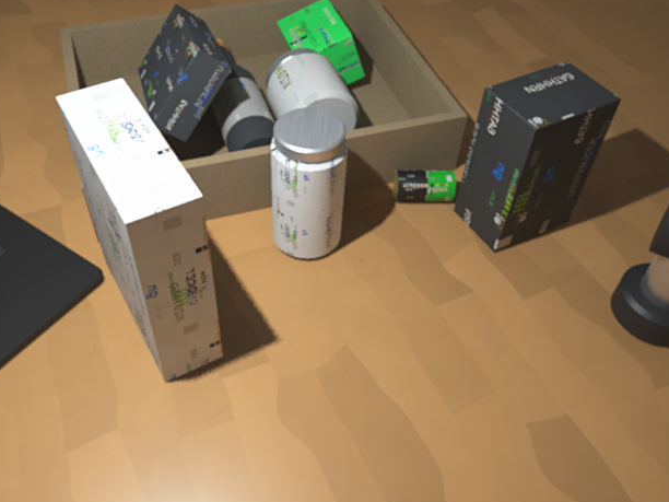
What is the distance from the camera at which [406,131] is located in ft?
2.33

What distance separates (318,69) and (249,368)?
0.35 meters

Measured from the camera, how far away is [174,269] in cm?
48.5

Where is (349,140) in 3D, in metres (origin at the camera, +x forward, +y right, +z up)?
(0.693, 0.015, 0.113)

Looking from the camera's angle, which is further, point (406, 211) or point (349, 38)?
point (349, 38)

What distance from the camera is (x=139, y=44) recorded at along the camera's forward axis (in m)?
0.85

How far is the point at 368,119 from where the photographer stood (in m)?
0.83

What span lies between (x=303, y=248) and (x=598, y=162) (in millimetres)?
378

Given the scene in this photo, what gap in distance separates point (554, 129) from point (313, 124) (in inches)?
8.22

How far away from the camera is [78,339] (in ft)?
1.96

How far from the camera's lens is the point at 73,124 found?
49.5 cm

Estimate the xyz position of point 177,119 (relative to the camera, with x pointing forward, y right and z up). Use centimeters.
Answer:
(68.3, -16.0, 13.4)

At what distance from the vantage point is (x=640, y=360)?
0.62 meters

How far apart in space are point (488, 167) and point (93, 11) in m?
0.66

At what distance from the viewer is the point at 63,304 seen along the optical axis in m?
0.61

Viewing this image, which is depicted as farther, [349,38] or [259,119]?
[349,38]

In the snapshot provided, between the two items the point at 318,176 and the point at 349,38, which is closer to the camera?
the point at 318,176
